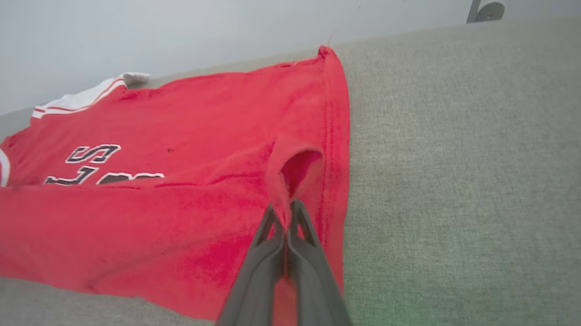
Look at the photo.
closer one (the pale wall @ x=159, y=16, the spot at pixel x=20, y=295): The spot at pixel x=20, y=295.
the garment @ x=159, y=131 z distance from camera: 25 centimeters.
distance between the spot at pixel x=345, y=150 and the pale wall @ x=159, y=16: 43 centimeters.
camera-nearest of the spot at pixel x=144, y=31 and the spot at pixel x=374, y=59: The spot at pixel x=374, y=59.
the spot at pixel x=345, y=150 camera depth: 19 centimeters.
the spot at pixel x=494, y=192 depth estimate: 16 centimeters.
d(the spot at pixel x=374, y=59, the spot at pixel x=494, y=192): 16 centimeters.
